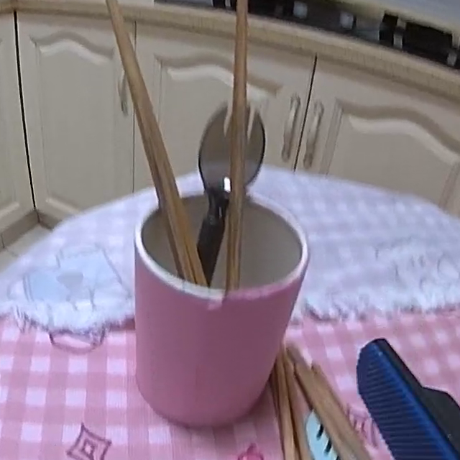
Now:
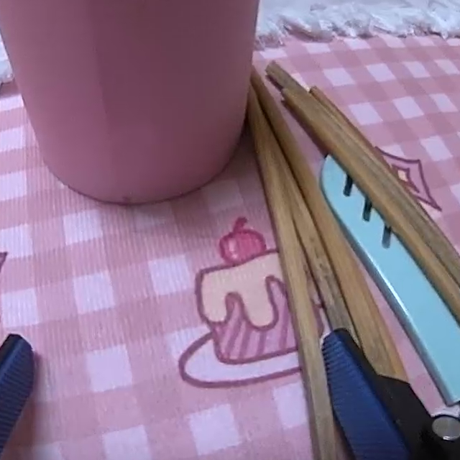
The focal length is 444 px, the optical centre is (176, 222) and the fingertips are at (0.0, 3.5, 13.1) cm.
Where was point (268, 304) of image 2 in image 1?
out of view
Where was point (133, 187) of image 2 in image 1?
[193, 419]
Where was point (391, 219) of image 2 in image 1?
[341, 455]
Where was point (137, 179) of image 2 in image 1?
[196, 416]
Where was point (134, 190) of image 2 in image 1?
[193, 420]
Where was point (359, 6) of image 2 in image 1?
[363, 292]
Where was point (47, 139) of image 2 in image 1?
[145, 380]
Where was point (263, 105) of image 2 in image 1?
[285, 370]
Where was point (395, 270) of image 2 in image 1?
out of view
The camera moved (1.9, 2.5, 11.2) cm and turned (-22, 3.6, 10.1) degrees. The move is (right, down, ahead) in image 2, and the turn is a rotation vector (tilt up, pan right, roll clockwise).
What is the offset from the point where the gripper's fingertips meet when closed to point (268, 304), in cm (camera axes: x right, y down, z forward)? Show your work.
In image 1: out of view, so can't triangulate
Depth: about 13.0 cm
Right of the camera = (x - centre x) * depth / focal length = (268 - 176) * 13.0 / 444 = 2.7 cm
Down from the camera = (y - centre y) * depth / focal length = (304 - 222) * 13.0 / 444 = 2.4 cm
Offset = (right, down, depth) - fingertips = (2.7, 2.4, 13.0) - (0.0, 3.5, 13.1) = (2.7, -1.1, -0.1) cm
Is that point where the fingertips would close? maybe
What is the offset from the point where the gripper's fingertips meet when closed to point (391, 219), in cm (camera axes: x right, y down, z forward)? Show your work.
In image 1: (341, 455)
Lens distortion: too large to triangulate
Depth: about 13.6 cm
Right of the camera: about 7.2 cm
Down from the camera: about -0.1 cm
Offset = (right, down, depth) - fingertips = (7.2, -0.1, 13.6) - (0.0, 3.5, 13.1) = (7.2, -3.6, 0.5) cm
Is that point where the fingertips would close? no
